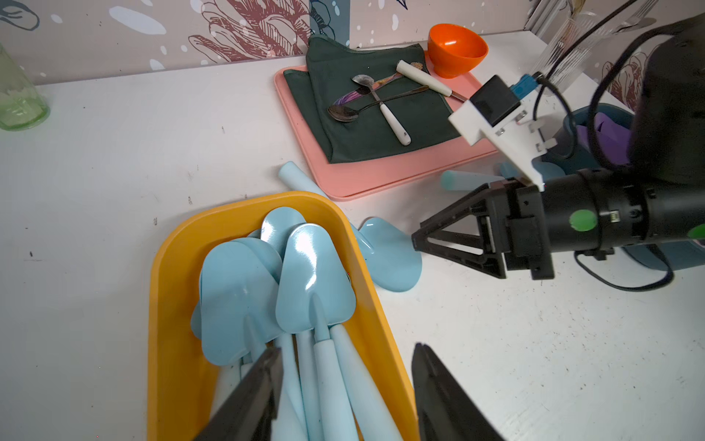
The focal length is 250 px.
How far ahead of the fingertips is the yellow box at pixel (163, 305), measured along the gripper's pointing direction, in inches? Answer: 3.0in.
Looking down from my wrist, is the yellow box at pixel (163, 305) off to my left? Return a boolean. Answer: True
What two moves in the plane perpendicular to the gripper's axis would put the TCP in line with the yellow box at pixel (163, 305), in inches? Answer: 5.5in to the left, 2.1in down.
